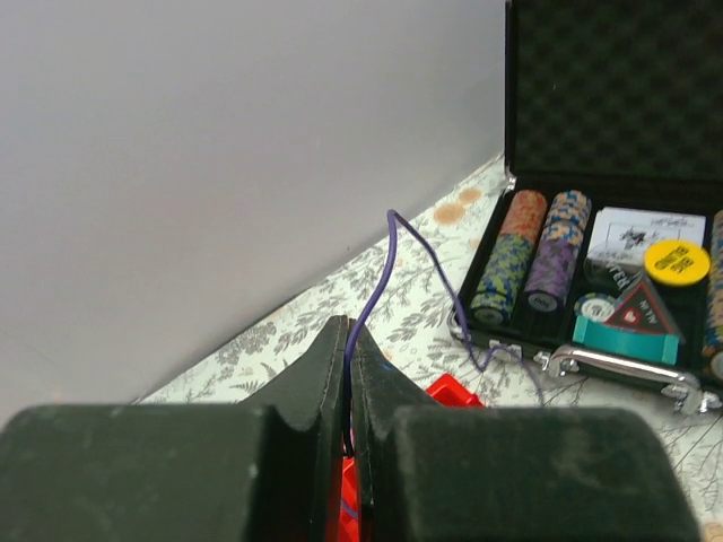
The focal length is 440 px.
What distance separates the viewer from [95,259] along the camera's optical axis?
411 mm

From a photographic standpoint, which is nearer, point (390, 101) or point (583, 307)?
point (583, 307)

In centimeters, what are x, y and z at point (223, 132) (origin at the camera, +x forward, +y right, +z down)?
(40.9, -12.0, -13.2)

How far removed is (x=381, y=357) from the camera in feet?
0.342

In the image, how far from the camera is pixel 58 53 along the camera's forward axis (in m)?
0.315

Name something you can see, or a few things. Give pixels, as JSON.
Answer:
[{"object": "thin purple cable", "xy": [391, 253]}]

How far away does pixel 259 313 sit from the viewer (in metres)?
0.558

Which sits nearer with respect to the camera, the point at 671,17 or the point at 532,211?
the point at 671,17

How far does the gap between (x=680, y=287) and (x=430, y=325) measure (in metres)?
0.229

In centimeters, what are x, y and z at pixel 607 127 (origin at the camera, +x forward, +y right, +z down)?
(44.6, 25.9, -15.0)

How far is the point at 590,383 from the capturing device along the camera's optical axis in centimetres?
38.5

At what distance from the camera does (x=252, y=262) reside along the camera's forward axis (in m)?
0.509

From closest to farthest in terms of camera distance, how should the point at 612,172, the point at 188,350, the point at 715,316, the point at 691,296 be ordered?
the point at 715,316, the point at 691,296, the point at 612,172, the point at 188,350

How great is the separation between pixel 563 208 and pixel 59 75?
0.464 meters

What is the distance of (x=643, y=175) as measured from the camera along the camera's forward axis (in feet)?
1.500

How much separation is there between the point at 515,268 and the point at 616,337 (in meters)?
0.107

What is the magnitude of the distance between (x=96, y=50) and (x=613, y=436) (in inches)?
15.83

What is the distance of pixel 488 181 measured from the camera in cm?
59.2
